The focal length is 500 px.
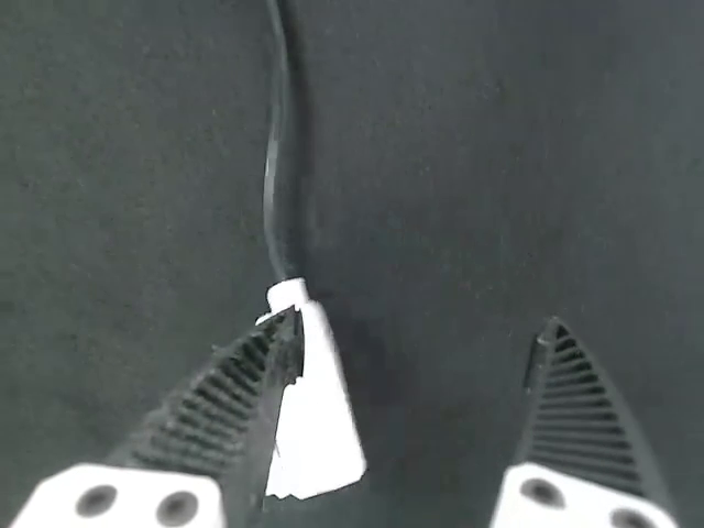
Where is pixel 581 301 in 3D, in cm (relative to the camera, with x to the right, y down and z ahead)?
(7.9, 1.5, 16.8)

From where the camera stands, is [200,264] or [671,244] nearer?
[200,264]

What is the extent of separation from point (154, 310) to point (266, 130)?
6.2cm

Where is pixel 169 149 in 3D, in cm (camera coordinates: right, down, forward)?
(-5.1, -3.1, 14.5)

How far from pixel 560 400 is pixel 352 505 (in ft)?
0.308

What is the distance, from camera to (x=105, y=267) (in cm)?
14.2

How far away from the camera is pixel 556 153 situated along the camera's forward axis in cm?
16.5

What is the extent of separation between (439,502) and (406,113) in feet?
0.413

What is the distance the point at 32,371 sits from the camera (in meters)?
0.140

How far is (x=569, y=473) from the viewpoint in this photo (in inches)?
3.09

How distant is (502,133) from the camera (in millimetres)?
162

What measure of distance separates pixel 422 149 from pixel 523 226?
4.2 cm

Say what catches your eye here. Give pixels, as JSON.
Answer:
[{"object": "corded plug", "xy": [314, 406]}]

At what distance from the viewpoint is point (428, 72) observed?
0.157 metres

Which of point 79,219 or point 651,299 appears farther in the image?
point 651,299

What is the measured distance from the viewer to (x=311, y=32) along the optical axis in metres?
0.151

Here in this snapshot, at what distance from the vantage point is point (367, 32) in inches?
6.02
